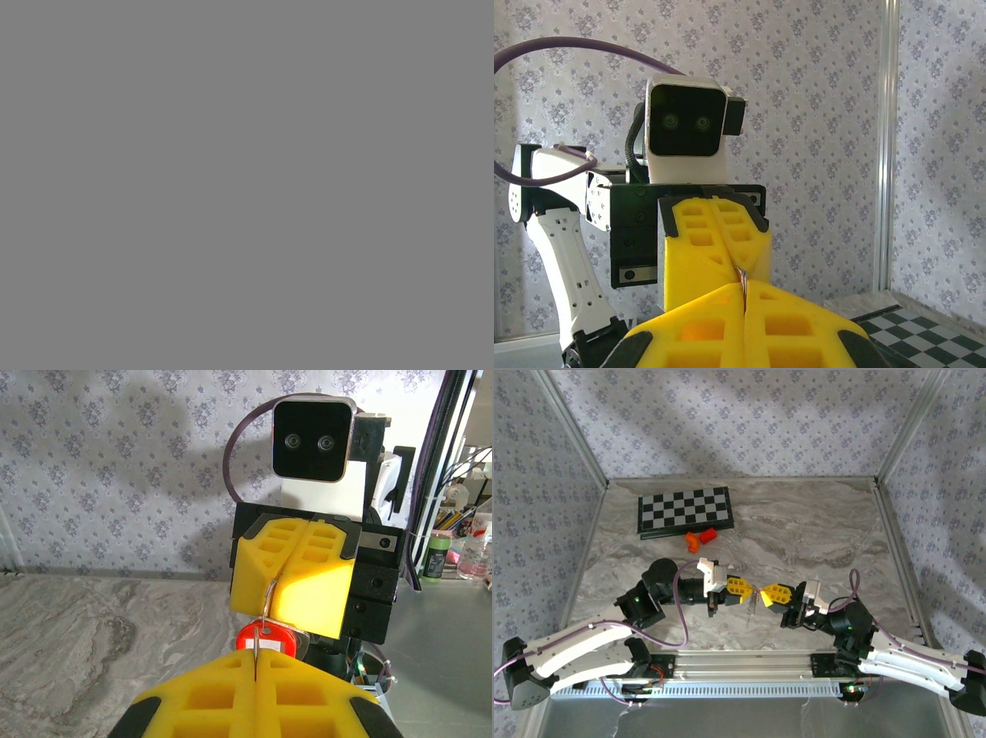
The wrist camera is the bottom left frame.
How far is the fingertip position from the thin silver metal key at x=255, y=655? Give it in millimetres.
12 mm

